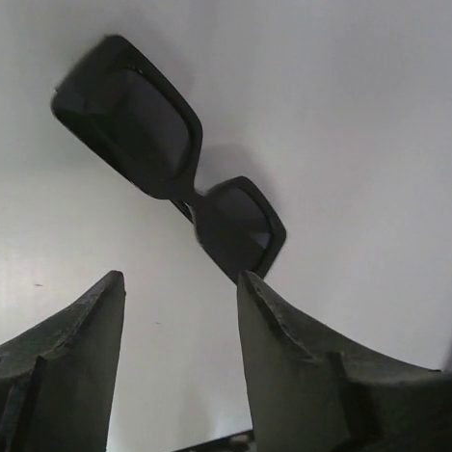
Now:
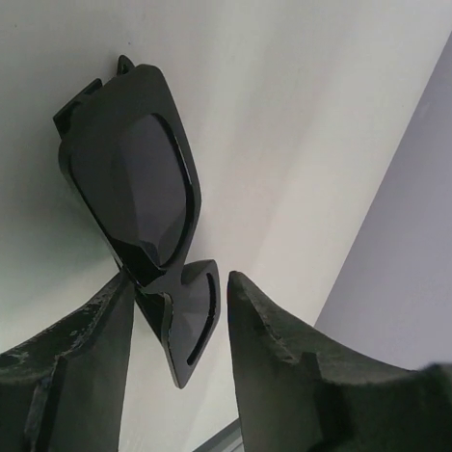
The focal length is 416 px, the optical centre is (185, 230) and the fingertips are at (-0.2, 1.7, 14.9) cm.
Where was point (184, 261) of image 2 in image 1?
[194, 176]
